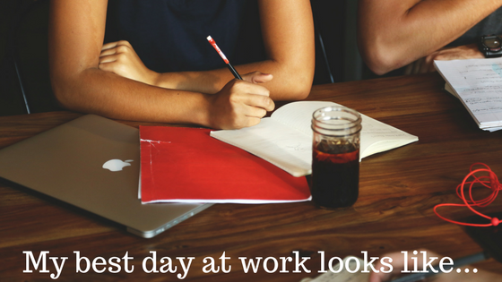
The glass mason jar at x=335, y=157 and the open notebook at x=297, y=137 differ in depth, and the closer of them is the glass mason jar.
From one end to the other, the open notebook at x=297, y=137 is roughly 28 cm.
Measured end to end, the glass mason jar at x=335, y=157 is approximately 12 cm.
